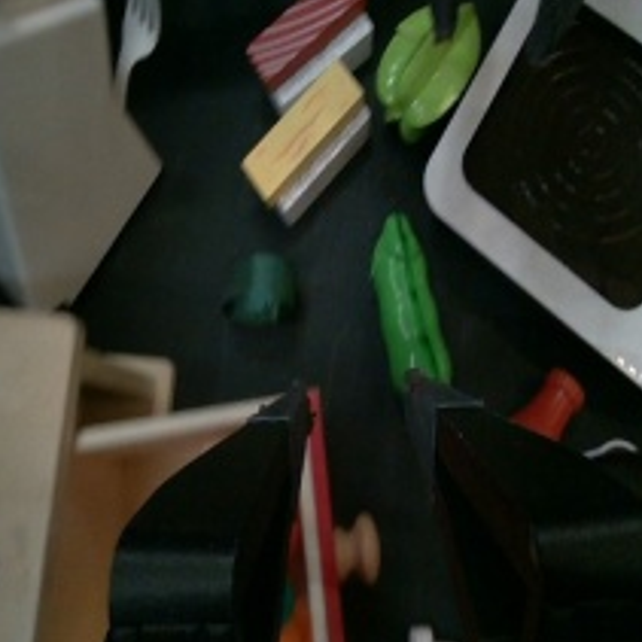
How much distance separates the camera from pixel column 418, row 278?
11 in
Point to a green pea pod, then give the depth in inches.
column 403, row 302, 10 in
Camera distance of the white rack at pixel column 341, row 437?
This image doesn't seem to have a white rack in it.
